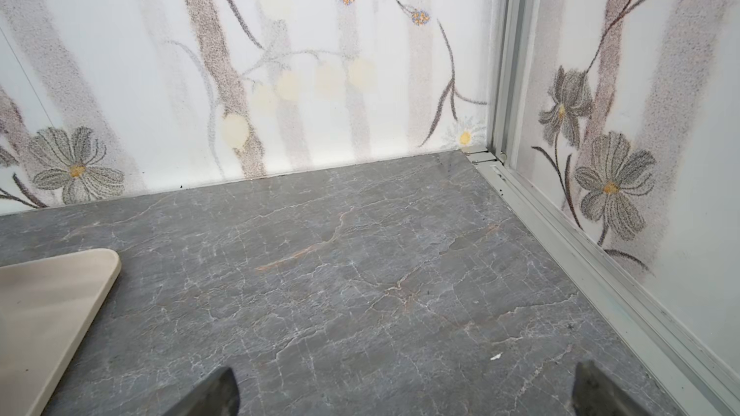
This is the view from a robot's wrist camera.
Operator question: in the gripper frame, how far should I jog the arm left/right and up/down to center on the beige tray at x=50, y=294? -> 12.1 in left; 4.6 in down
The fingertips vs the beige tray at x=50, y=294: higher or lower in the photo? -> lower
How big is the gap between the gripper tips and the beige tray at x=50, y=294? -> ~14.5 in
